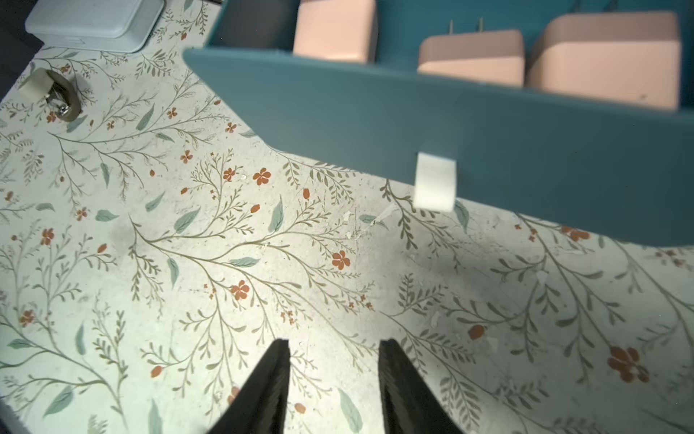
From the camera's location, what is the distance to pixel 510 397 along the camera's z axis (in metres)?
0.15

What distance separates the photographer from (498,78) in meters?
0.10

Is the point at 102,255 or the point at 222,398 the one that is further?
the point at 102,255

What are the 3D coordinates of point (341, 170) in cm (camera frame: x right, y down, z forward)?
(0.2, -3.5, 21.2)

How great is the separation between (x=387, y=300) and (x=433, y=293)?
0.03 m

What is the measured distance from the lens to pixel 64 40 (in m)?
0.33

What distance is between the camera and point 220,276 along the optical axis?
21.0cm

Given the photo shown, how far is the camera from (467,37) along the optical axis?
0.342 ft

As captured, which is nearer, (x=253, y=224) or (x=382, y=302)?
(x=382, y=302)

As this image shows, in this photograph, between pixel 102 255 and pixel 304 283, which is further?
pixel 102 255

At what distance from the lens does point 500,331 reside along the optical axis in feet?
0.52

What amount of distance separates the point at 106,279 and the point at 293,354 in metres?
0.20

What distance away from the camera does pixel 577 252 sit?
16.1cm

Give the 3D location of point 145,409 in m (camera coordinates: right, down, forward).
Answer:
(-0.153, 0.145, 0.193)

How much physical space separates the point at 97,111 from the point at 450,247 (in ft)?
1.40

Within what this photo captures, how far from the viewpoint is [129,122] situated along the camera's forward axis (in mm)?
285

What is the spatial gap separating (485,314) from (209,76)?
7.76 inches

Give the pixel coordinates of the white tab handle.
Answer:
(434, 182)
